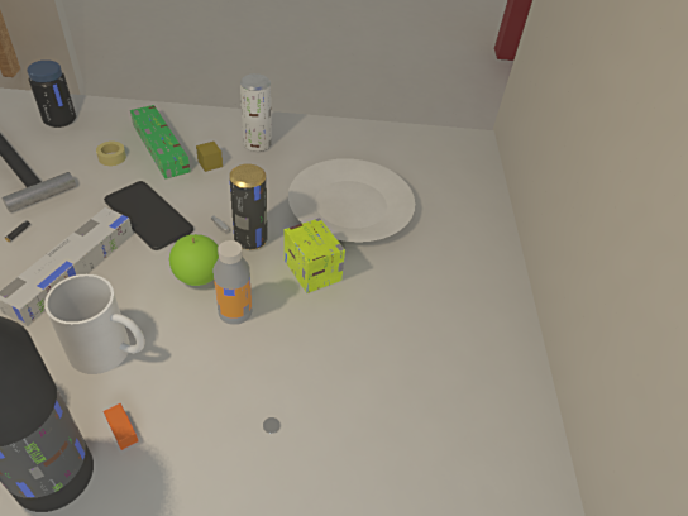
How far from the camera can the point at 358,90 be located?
2884mm

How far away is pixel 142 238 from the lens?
3.042ft

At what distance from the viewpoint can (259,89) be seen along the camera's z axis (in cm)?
102.2

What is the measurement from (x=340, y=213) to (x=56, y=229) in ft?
1.50

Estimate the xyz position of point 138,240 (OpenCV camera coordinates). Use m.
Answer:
(-0.324, -0.027, 0.932)

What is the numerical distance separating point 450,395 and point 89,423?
0.46 metres

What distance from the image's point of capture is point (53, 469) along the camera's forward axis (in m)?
0.59

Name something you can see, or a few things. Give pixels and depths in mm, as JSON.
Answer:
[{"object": "mug", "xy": [96, 334], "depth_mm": 710}, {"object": "can", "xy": [256, 111], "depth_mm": 1050}, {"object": "box", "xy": [314, 254], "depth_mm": 847}]

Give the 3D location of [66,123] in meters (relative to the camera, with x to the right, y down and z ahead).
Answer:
(-0.522, -0.253, 1.115)

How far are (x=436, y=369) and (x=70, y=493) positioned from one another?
0.47 m

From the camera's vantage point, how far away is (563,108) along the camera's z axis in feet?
2.84

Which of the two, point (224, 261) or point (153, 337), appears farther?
point (153, 337)

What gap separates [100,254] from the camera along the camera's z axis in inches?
34.84

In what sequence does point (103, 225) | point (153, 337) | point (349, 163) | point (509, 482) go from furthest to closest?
point (349, 163) → point (103, 225) → point (153, 337) → point (509, 482)

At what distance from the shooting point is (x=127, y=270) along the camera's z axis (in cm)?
88.8

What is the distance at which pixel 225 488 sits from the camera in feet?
2.20

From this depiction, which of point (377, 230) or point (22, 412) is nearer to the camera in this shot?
point (22, 412)

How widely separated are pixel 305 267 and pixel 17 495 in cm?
44.3
